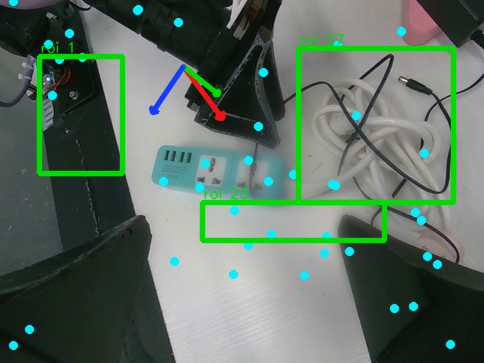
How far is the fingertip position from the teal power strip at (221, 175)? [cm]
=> 21.2
